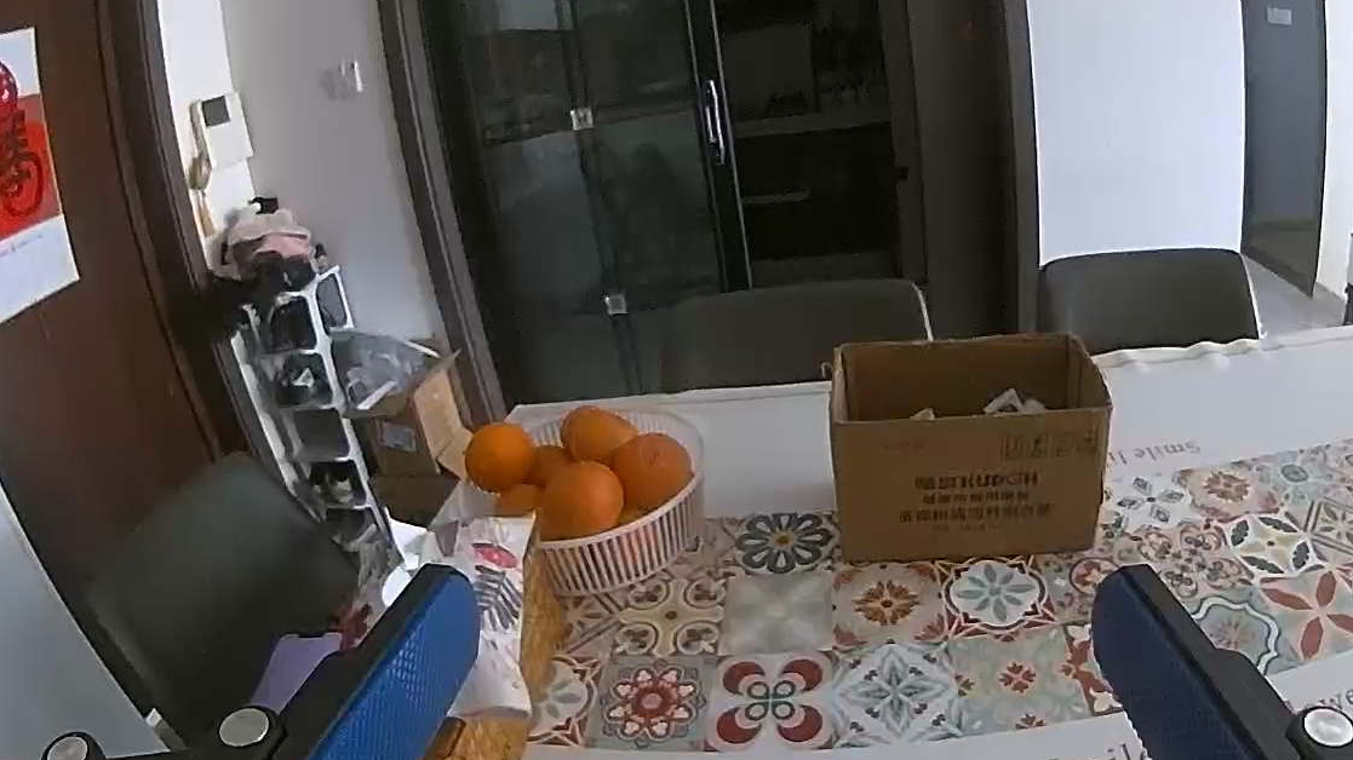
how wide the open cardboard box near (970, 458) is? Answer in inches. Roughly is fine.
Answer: I'd say 9 inches.
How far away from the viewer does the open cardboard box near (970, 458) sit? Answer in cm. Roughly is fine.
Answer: Its depth is about 59 centimeters.
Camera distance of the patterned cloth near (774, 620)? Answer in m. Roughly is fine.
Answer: Estimated at 0.60 meters.
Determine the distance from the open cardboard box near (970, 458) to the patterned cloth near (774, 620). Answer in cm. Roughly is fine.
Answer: approx 21 centimeters
